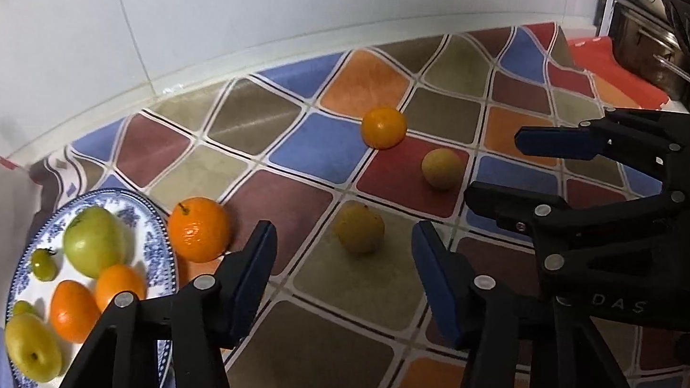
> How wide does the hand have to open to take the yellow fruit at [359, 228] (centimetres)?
2.8 cm
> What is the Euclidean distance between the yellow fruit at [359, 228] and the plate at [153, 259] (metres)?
0.134 m
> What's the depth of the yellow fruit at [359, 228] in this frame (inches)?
6.0 in
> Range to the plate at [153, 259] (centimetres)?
14.9 cm
